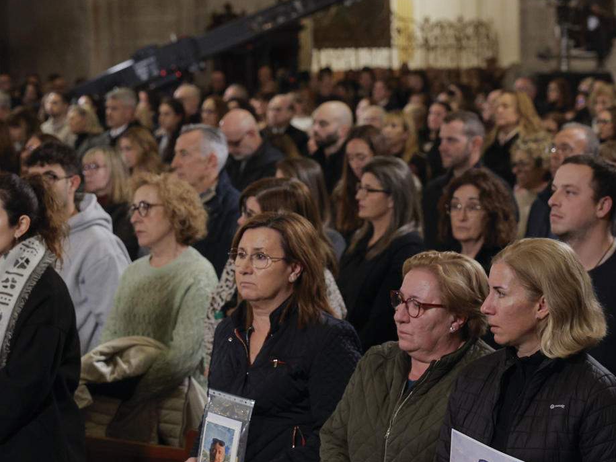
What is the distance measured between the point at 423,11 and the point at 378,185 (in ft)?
78.9

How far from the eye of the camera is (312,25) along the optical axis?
1131 inches

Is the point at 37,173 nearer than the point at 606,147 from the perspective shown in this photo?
Yes

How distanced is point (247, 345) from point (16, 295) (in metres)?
0.69

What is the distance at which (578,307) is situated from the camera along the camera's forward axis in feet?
12.1

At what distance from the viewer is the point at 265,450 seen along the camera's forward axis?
4.38 m

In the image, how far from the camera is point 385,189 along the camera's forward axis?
6.03 metres

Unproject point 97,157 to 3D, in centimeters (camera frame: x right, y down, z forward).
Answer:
(-102, -36, 767)

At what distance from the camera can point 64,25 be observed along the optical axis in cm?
2219

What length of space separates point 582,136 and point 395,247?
204 centimetres

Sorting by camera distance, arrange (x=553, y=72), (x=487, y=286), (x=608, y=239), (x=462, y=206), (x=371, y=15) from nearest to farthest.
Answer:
(x=487, y=286), (x=608, y=239), (x=462, y=206), (x=553, y=72), (x=371, y=15)

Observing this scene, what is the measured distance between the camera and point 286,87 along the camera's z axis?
1741 centimetres

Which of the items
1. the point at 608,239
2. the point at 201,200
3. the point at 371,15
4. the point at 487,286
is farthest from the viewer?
the point at 371,15

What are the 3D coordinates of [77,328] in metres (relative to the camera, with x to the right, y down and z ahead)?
(-0.82, 0.35, 5.63)

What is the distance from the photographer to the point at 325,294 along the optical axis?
14.8ft

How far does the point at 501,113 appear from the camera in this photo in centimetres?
978

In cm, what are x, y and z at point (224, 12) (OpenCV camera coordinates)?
(-113, -295, 2157)

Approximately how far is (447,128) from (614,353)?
11.5 ft

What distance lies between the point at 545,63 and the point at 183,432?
50.0 ft

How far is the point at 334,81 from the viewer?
18.0 m

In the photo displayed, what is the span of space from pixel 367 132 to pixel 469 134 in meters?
0.56

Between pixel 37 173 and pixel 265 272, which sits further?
pixel 37 173

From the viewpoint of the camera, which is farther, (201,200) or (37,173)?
(201,200)
